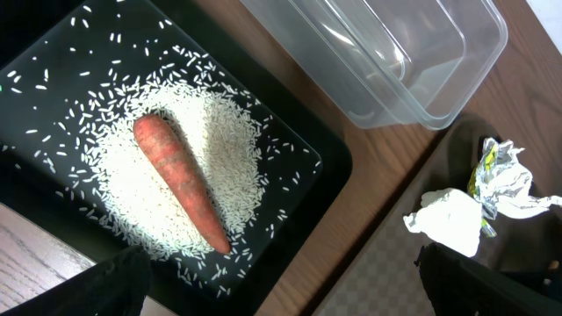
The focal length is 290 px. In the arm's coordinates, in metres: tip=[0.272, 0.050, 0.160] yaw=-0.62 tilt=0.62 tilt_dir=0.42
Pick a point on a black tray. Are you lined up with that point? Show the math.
Black tray: at (28, 184)
Going straight down, the gripper lands at: (217, 208)
Error right in the picture: about -0.137 m
Error up in the picture: about 0.020 m
Picture right, in the arm's axes = (cos(yaw), sin(yaw)) = (cos(-0.62), sin(-0.62)) = (0.814, -0.581)
Picture up, in the arm's axes = (-sin(yaw), cos(yaw)) = (0.581, 0.814)
Move = error right * picture right + error up * picture up = -0.137 * (0.814, -0.581) + 0.020 * (0.581, 0.814) = (-0.100, 0.096) m
Goal = tip + move = (0.272, 0.050) + (-0.100, 0.096) = (0.172, 0.146) m
Distance to move = sqrt((-0.100)^2 + 0.096^2) = 0.139 m
Lined up (within 0.02 m)? 0.139 >= 0.02, so no
